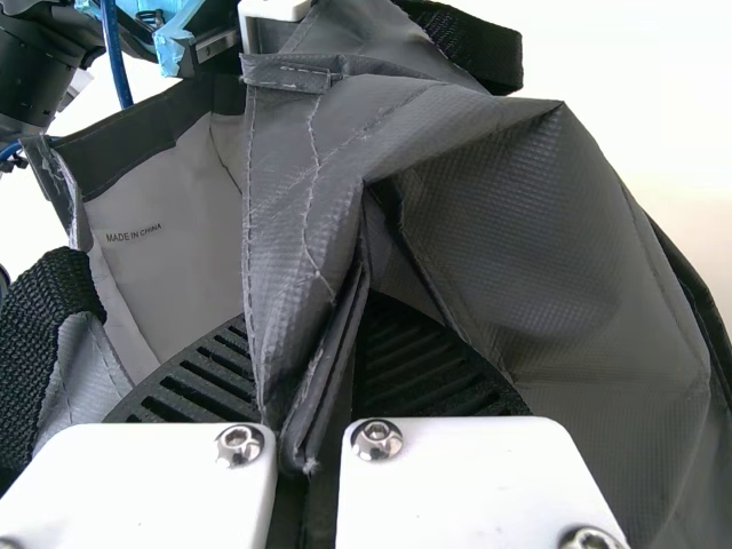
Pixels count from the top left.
- Determine whether the point at (602, 93) is located at a distance greater than 230 millimetres from the camera.
- Yes
- What distance separates the point at (683, 251) from the camera?
- ~390 millimetres
- Please tell me the depth of the point at (539, 73) as seen from the camera.
- ~450 millimetres
- How far back from the lens is the point at (613, 94)?
- ~416 millimetres
